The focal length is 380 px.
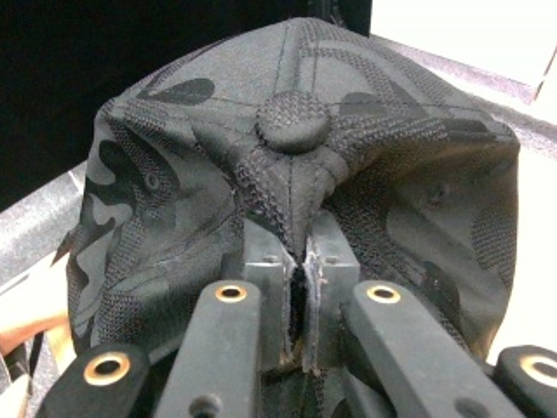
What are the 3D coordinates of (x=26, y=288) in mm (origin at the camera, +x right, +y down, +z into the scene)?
(-256, 81, 367)

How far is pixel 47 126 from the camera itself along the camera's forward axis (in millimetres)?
1249

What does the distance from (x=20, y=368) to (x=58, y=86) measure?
3.601 ft

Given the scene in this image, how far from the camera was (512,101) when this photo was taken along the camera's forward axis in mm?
1422

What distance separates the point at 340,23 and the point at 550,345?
1397 millimetres

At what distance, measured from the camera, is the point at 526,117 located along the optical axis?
1368mm

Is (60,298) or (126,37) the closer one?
(60,298)

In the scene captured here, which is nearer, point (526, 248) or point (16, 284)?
point (526, 248)

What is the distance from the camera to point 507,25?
1285 mm

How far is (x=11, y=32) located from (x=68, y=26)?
0.523 feet

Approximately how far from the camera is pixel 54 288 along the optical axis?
1.210 ft

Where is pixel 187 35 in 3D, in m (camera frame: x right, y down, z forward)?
(-0.347, -0.657, 1.409)

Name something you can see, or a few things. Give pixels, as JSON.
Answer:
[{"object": "black camouflage-pattern cap", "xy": [295, 122]}]

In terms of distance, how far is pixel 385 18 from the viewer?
156.0cm

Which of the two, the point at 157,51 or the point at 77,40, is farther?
the point at 157,51

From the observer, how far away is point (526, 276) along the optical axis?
407mm

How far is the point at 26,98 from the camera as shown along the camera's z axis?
1150 mm

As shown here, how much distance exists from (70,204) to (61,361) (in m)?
1.283
